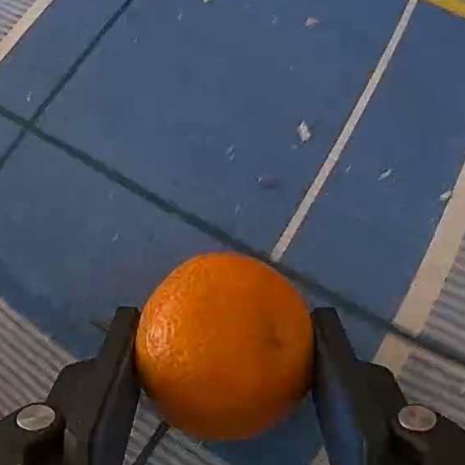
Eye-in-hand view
depth check: moving the cloth at (431, 41) to the orange fruit at (224, 340), does it go closer to the camera or farther from it?
(A) farther (B) closer
=> B
To bring the orange fruit at (224, 340) to the cloth at (431, 41), should the robot move it toward the left or the right side of the image?
(A) left (B) right
=> B
Is the orange fruit at (224, 340) too wide for a 1.6 centimeters grip?
(A) Yes (B) No
=> A
